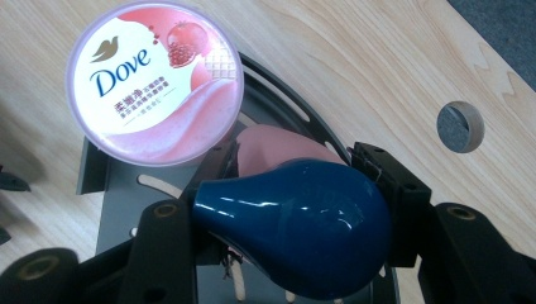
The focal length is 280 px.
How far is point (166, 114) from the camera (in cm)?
15.2
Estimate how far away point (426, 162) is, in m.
0.250
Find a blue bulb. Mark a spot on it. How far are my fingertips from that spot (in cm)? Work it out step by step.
Where the fingertips would meet: pixel (289, 167), depth ≈ 11.2 cm
Blue bulb: pixel (300, 214), depth ≈ 6.9 cm
Ahead = object depth − fingertip depth = 6.9 − 11.2 = -4.3 cm
Right of the fingertips ≈ -0.1 cm
Down from the fingertips ≈ 0.9 cm
Straight-line distance = √(ahead² + right² + down²) = √((-4.3)² + (-0.1)² + 0.9²) = 4.4 cm
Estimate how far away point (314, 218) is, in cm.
6.9
